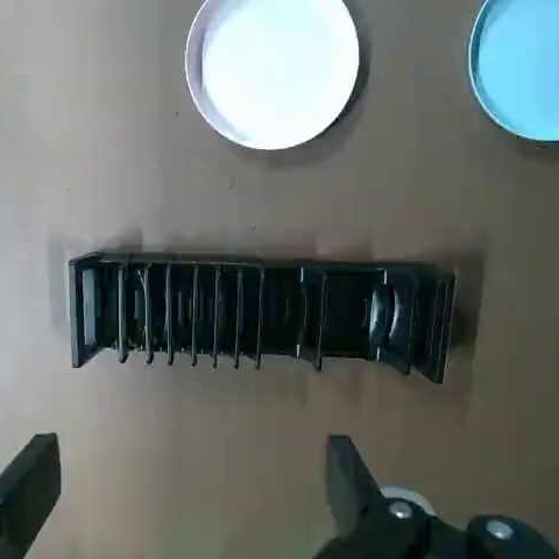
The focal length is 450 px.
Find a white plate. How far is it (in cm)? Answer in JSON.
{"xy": [271, 64], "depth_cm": 49.9}
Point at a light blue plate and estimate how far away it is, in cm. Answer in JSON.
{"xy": [530, 46], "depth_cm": 47.9}
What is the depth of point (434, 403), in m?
0.555
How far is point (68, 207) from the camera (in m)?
0.542
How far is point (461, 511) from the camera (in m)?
0.576
